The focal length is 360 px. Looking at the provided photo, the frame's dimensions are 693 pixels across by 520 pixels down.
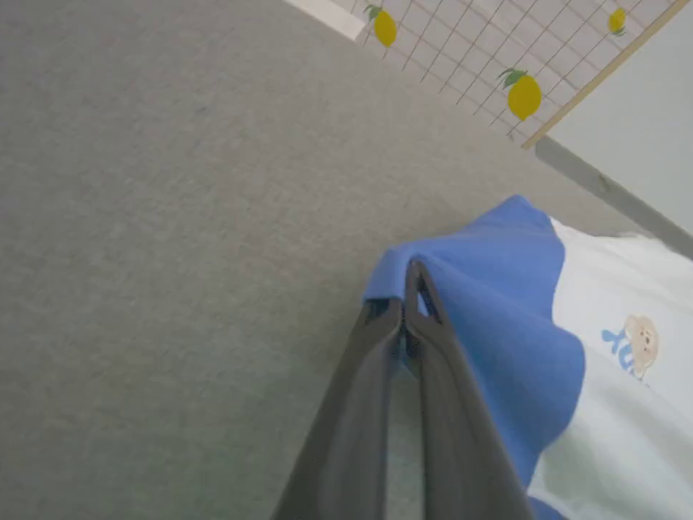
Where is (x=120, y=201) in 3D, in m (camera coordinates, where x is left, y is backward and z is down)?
(0.093, -0.154, -0.024)

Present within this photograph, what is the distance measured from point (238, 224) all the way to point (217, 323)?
4.7cm

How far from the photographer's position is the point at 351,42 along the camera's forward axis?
0.930 ft

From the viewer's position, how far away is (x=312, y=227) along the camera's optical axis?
181 millimetres

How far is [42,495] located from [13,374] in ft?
0.126

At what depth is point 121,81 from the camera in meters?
0.181

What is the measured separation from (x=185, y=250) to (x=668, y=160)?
1.274m

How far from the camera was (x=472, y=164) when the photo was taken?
26.1 cm

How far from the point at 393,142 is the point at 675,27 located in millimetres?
926

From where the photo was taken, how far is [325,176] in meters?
0.199

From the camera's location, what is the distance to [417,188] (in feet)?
0.729

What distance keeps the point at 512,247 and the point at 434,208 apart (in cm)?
8.2

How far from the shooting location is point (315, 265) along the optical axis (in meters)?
0.172

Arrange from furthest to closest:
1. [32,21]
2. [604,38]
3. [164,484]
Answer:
[604,38], [32,21], [164,484]

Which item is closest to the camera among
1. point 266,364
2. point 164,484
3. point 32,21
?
point 164,484

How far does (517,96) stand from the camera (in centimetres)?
72.6

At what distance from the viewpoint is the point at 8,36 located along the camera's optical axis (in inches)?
6.82

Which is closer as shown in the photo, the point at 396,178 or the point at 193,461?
the point at 193,461

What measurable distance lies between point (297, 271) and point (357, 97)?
0.480 feet

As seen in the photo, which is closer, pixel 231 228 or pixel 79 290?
pixel 79 290

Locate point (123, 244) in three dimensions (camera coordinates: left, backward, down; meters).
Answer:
(0.087, -0.148, -0.006)

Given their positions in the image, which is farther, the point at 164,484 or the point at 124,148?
the point at 124,148

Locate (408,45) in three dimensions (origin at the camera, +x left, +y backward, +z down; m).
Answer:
(-0.132, -0.725, -0.462)
